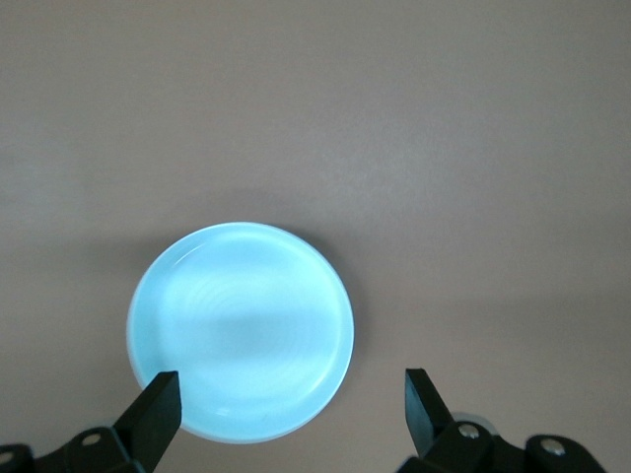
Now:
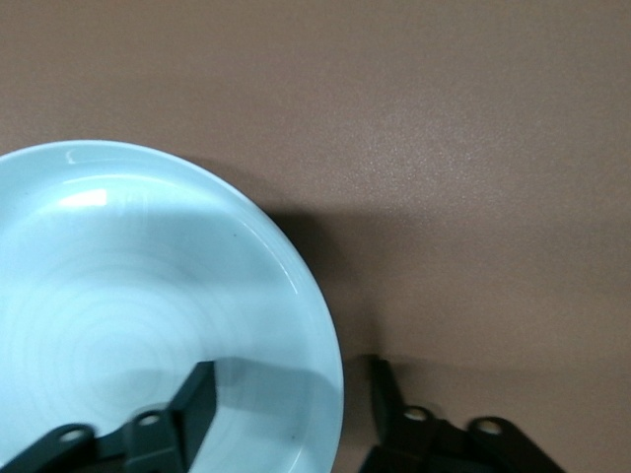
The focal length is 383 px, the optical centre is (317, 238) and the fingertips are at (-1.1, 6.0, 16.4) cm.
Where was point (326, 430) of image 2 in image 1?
[348, 345]
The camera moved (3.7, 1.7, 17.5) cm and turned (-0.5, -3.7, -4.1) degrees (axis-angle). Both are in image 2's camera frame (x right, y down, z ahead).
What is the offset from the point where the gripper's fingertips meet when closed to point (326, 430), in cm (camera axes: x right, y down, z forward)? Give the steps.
Same point in image 1: (348, 345)
Lens distortion: small
With the camera's turn undone = (348, 345) rotated by (0.5, 3.7, 4.1) degrees = (365, 345)
Shift in y = 345 − 430 = -85 px
Pixels from centre = 345 − 238 = 107 px
Depth = (focal length × move down − pixels from centre × move ahead) / shift = (383 × 1.7 − 107 × 17.5) / (-85) = (651.1 − 1872.5) / (-85) = -1221.4 / (-85) = 14.4 cm
Right of the camera = (x − centre x) × depth / focal length = (326 − 317) × 14.4 / 383 = 0.3 cm
Down from the camera = (y − centre y) × depth / focal length = (430 − 238) × 14.4 / 383 = 7.2 cm
Offset = (right, down, depth) − fingertips = (0.3, 7.2, 14.4) − (-1.1, 6.0, 16.4) = (1.4, 1.2, -2.0) cm
Would closing now pinch that exact spot? maybe
